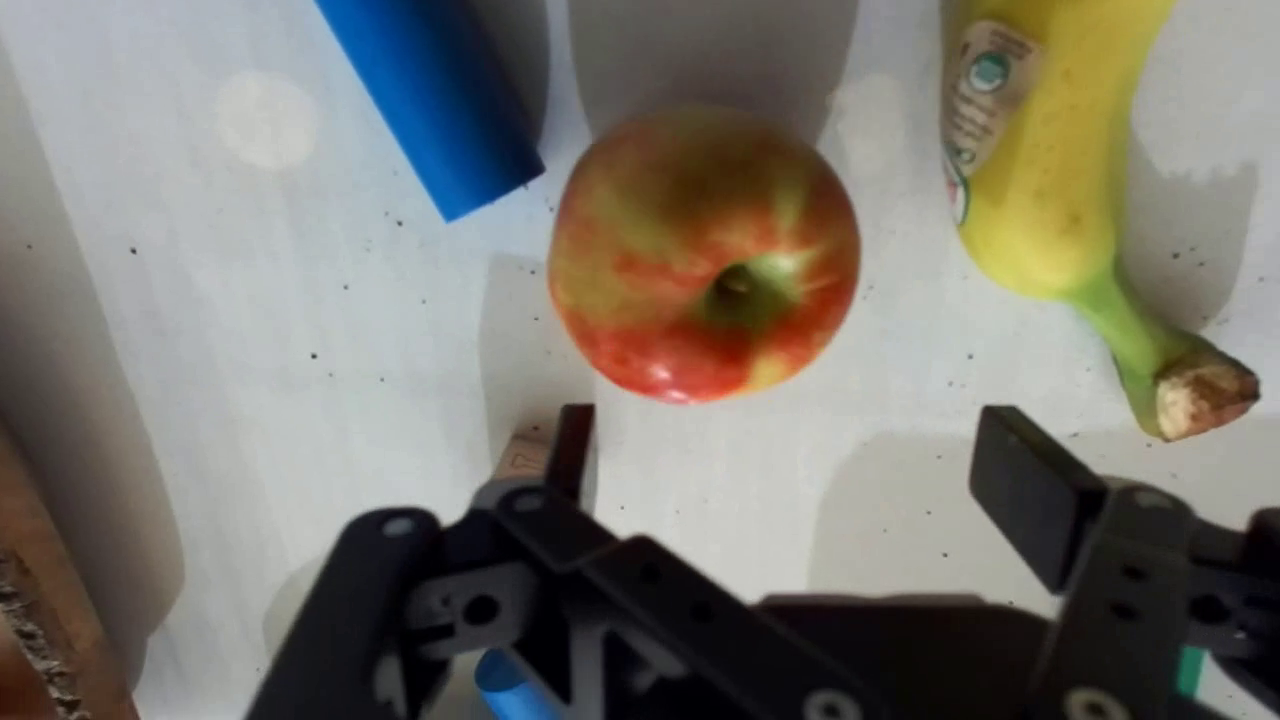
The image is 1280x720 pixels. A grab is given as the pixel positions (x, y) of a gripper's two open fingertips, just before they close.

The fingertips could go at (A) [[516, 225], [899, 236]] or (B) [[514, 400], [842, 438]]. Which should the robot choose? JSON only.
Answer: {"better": "A", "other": "misses"}

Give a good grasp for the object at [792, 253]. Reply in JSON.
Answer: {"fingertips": [[515, 234], [900, 245]]}

